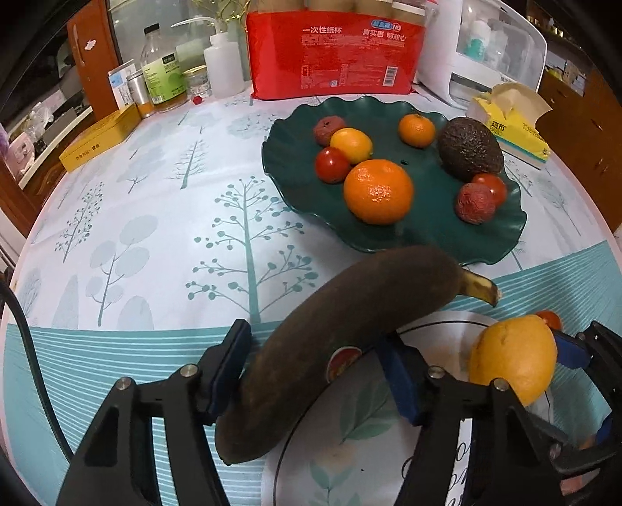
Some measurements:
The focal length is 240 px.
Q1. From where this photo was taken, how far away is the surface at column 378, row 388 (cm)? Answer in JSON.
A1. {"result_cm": 10.7}

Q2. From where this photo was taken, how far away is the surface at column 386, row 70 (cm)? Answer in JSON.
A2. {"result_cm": 27.4}

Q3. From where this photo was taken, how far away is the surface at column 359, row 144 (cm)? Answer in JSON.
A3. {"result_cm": 16.9}

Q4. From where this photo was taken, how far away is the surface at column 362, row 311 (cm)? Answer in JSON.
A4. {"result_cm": 8.6}

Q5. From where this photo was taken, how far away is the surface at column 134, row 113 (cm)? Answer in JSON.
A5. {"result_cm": 30.1}

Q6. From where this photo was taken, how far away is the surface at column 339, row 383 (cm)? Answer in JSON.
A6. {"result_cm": 11.0}

